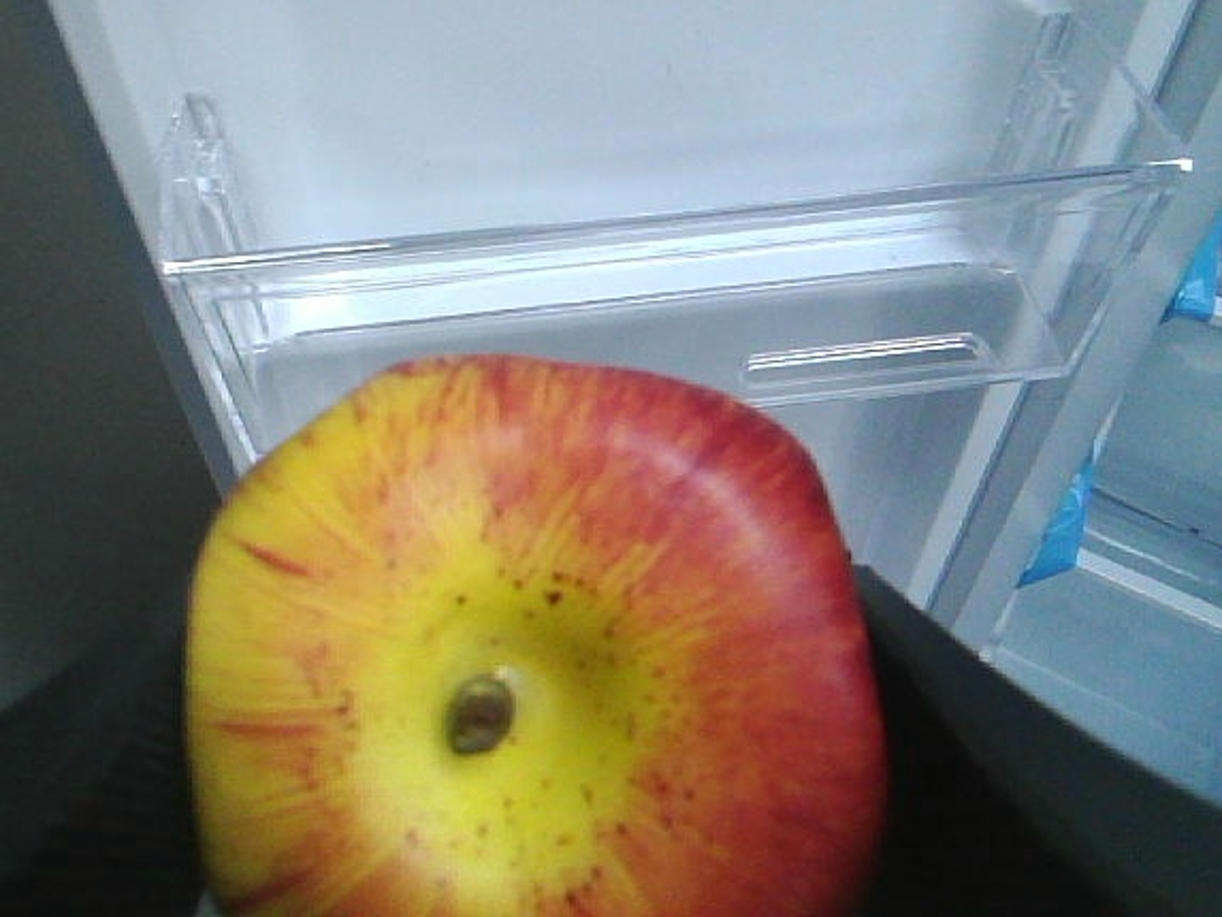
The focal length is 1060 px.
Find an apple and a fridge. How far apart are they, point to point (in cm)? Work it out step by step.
Apple: pixel (529, 649), depth ≈ 9.1 cm
Fridge: pixel (866, 165), depth ≈ 38.6 cm
Difference across the image ≈ 15.3 cm
Depth difference = 38.6 − 9.1 = 29.5 cm
Total distance = √(difference across the image² + depth difference²) = √(15.3² + 29.5²) = 33.2 cm
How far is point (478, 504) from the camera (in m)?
0.092
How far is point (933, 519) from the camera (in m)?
0.507
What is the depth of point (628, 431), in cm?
9.6
